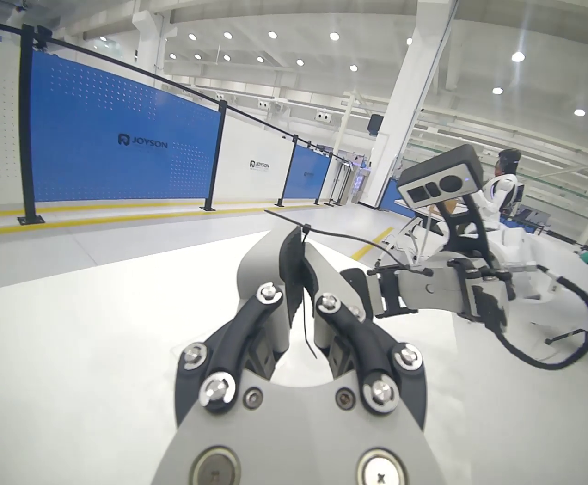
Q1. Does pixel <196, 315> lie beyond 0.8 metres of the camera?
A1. no

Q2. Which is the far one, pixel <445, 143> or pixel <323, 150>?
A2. pixel <445, 143>

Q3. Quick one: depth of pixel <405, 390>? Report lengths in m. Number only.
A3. 0.06

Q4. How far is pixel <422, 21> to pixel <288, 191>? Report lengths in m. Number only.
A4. 3.49

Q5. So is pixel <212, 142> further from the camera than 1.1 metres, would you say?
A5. yes

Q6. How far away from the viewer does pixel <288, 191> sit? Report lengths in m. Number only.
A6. 3.72

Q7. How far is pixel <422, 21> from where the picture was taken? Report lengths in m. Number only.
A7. 3.21

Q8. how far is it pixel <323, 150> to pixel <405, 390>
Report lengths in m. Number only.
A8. 4.35

